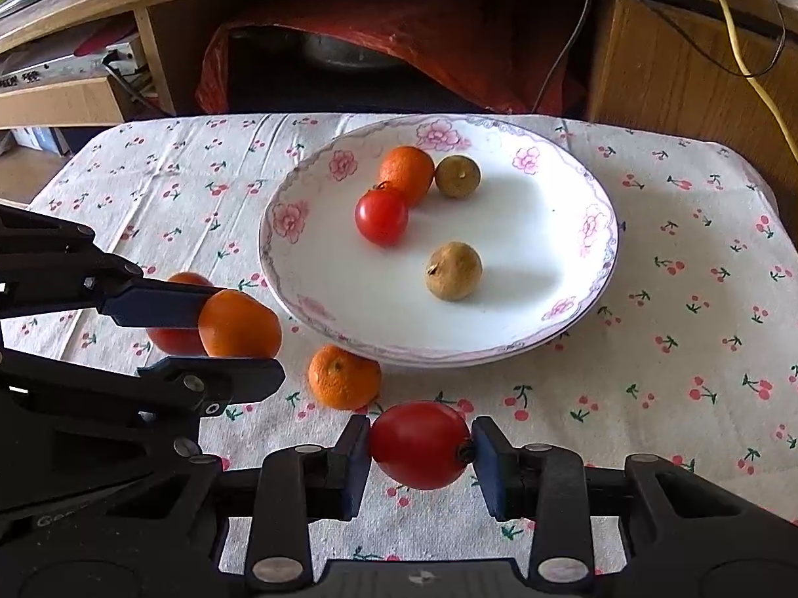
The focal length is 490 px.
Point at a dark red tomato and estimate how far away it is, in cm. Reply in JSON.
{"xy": [419, 437], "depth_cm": 13.4}
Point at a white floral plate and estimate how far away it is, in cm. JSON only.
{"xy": [539, 222], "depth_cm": 26.6}
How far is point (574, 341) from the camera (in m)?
0.228
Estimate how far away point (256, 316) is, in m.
0.170
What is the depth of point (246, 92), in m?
0.426
